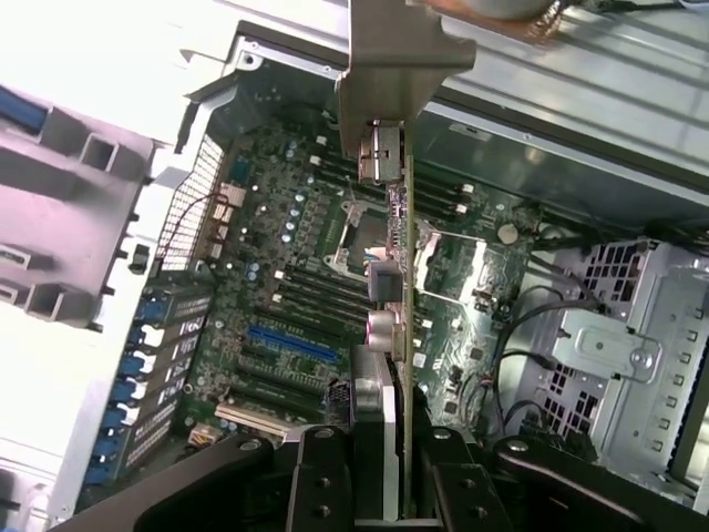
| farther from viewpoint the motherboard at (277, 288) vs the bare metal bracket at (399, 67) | motherboard |
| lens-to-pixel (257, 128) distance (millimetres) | 409 |
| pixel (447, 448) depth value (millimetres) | 103 |
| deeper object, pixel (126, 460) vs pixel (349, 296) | pixel (349, 296) |
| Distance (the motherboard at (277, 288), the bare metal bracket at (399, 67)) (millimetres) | 352 |
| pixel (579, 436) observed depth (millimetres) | 362 |
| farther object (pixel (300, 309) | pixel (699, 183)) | pixel (300, 309) |
